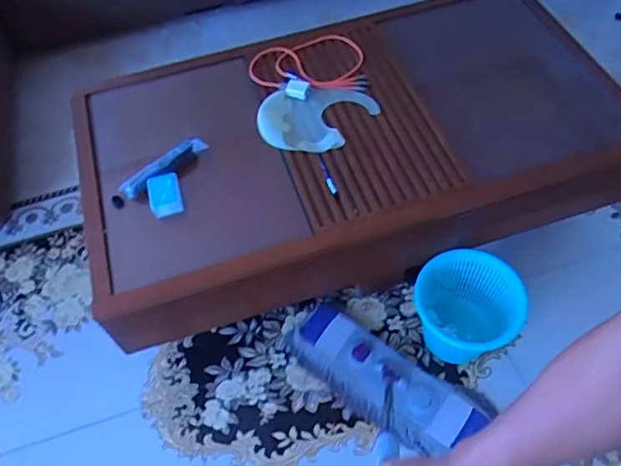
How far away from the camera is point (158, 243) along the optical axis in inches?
50.33

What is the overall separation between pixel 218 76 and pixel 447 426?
1055 millimetres

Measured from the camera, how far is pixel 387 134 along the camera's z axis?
4.229 ft

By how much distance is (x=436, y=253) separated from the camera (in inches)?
50.09

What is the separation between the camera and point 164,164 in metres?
1.237

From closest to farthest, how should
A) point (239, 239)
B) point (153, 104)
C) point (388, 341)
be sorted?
point (239, 239), point (388, 341), point (153, 104)

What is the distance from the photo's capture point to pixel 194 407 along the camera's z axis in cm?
133.9

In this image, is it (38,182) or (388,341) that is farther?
(38,182)

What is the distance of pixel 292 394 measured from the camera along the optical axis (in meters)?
1.345

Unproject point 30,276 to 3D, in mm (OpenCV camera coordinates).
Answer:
(-811, 127, 1572)

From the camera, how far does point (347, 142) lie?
1.260 m

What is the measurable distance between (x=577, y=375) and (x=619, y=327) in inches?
1.88

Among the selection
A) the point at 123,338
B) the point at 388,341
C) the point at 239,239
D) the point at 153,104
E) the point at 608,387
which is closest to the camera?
the point at 608,387

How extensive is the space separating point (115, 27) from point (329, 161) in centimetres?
120.2

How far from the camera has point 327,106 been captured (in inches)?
51.85

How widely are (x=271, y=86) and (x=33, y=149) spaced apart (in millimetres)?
875

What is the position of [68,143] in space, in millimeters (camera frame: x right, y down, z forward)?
(-801, -296, 1794)

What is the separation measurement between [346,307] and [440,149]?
494 millimetres

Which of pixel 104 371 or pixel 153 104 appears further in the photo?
pixel 153 104

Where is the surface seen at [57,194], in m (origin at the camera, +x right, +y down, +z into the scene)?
(-0.816, -0.125, 1.749)

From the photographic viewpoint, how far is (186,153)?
1267mm

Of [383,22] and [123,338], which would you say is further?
[383,22]

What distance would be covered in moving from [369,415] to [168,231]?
0.647 meters
